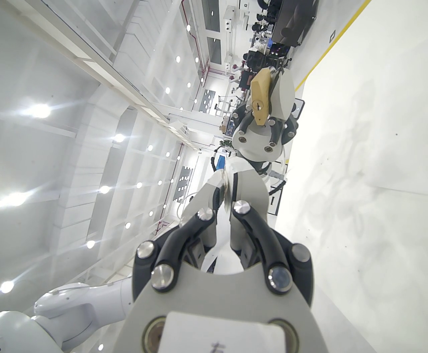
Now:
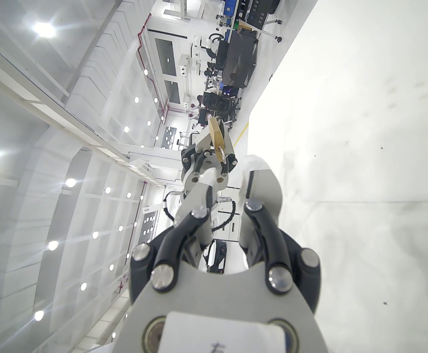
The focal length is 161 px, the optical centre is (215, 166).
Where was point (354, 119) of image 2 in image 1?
out of view
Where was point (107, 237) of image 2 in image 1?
[148, 188]
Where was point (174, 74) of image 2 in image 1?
[218, 29]
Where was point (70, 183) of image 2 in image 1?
[119, 138]
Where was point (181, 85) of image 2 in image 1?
[224, 42]
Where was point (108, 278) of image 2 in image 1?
[148, 222]
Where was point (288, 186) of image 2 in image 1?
[348, 164]
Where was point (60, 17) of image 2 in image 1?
out of view
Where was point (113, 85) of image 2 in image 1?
[156, 41]
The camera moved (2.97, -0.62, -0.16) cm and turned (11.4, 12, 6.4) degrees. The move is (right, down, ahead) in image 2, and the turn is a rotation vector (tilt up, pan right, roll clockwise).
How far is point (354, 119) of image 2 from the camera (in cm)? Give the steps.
In image 1: out of view, so can't triangulate
Estimated depth ≈ 19.9 cm
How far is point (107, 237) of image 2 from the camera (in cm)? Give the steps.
In image 1: (148, 188)
Lens distortion: too large to triangulate
Estimated depth ≈ 438.0 cm
